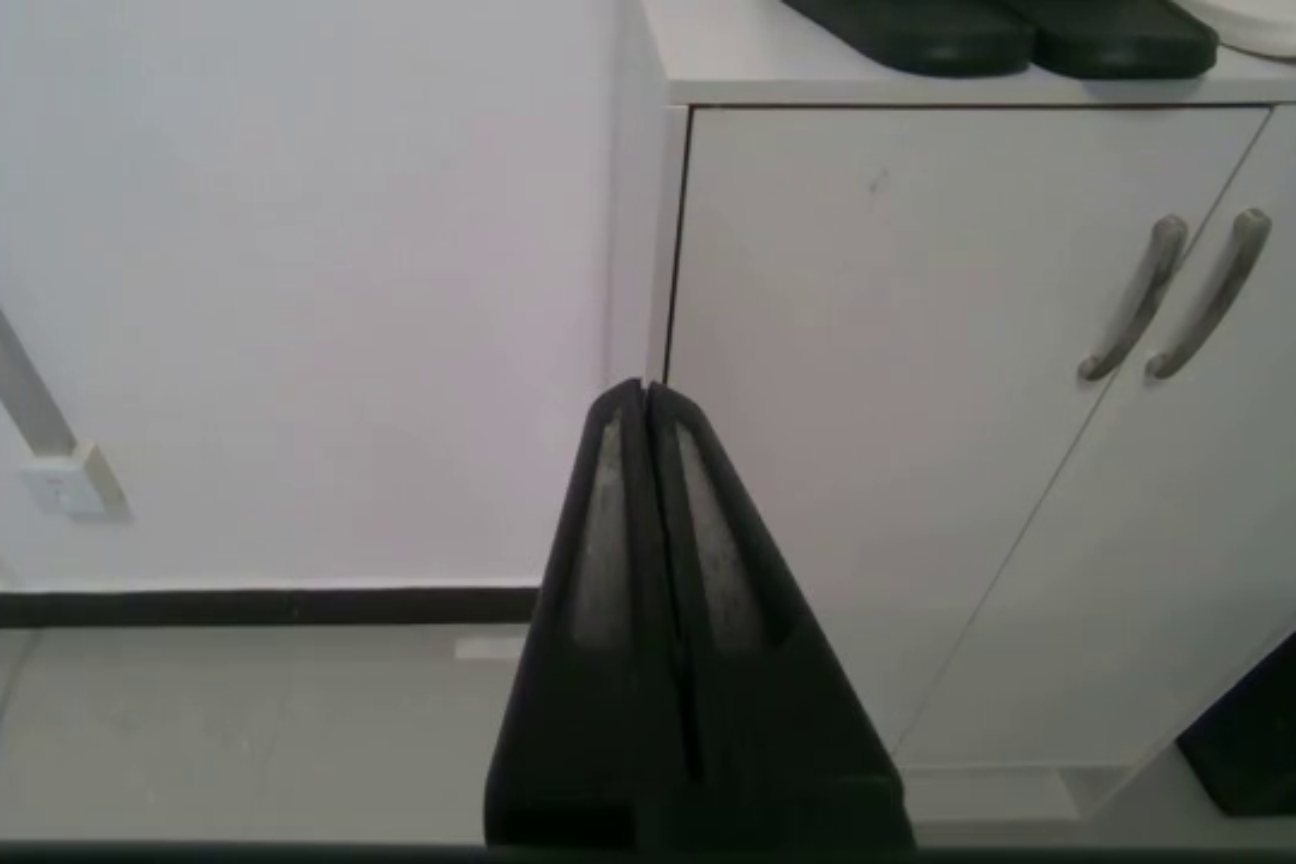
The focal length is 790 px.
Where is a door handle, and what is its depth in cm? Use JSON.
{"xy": [1251, 224], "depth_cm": 28.9}
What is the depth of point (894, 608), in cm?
45.2
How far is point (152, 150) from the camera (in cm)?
49.1
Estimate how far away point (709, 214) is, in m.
0.277
